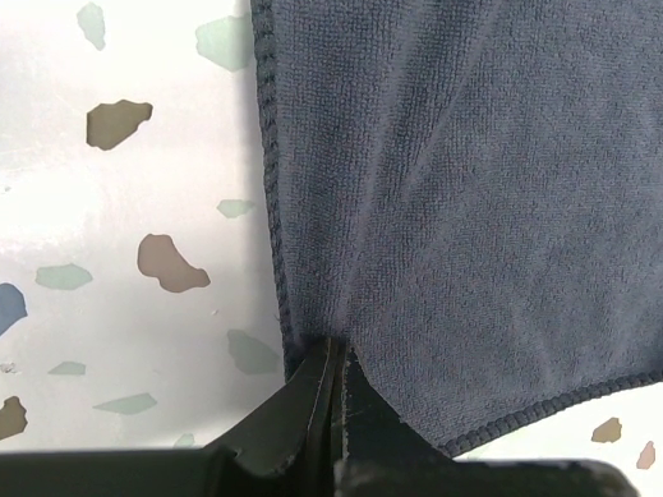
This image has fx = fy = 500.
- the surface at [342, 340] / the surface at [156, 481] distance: 112 mm
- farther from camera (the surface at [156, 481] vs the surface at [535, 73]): the surface at [535, 73]
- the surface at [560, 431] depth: 201 mm
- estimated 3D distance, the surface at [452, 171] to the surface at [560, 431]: 133 mm
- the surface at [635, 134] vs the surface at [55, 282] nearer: the surface at [55, 282]
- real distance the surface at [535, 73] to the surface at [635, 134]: 45 mm
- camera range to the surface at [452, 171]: 138 mm
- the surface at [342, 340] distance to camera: 143 mm
